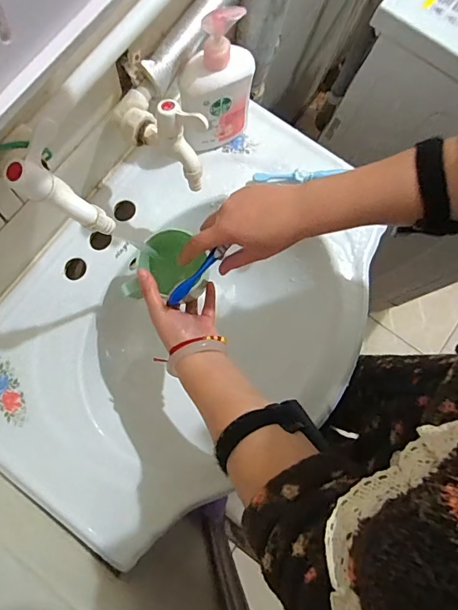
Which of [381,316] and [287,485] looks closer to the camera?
[287,485]

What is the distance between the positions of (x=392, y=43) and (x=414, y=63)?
0.041 metres

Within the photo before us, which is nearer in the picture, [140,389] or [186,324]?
[186,324]

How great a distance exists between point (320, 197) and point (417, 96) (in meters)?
0.373

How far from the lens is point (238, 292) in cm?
69.0

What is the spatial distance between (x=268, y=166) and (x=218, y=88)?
147mm

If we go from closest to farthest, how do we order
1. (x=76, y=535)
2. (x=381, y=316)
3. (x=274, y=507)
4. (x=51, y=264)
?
1. (x=274, y=507)
2. (x=76, y=535)
3. (x=51, y=264)
4. (x=381, y=316)

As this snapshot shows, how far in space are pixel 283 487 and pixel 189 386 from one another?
0.511ft

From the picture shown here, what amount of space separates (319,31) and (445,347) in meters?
1.081

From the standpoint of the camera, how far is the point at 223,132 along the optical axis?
0.600 meters

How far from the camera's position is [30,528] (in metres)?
0.465

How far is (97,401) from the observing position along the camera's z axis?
557mm

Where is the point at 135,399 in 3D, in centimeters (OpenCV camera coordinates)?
(-13.9, 13.6, 61.3)

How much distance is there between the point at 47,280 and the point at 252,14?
46.8 centimetres

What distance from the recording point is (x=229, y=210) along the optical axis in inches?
18.07

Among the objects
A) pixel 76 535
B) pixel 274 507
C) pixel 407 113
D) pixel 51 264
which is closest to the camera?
pixel 274 507

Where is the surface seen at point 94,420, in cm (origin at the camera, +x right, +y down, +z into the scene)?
(-17.5, 14.8, 53.7)

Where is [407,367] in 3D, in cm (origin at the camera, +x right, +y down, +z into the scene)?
(30.3, 10.8, 78.7)

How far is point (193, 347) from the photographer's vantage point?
1.550 ft

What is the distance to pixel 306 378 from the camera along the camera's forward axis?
620 millimetres

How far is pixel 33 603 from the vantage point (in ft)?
1.178

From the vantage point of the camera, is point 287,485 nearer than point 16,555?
Yes

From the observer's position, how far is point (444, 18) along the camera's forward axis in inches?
24.14
